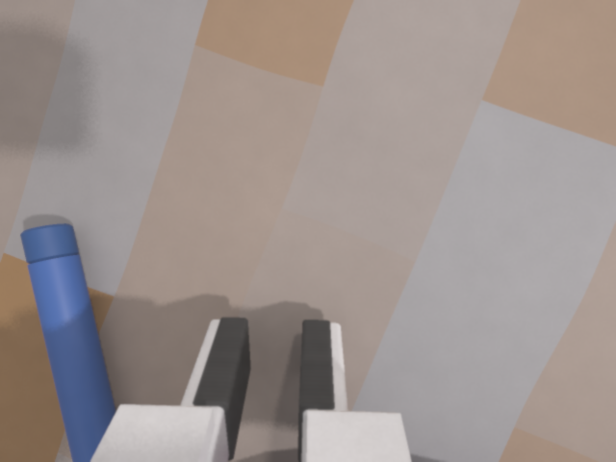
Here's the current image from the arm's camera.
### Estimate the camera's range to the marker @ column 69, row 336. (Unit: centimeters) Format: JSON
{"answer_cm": 13.2}

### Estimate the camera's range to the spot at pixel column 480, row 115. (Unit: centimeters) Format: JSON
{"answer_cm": 12.4}

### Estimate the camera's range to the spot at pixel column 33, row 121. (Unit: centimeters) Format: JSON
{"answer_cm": 14.7}

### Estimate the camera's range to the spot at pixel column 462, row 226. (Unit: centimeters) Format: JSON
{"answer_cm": 12.6}

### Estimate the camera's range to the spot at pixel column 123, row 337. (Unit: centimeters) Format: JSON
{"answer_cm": 14.5}

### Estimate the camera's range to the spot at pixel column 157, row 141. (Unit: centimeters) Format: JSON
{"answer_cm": 14.0}

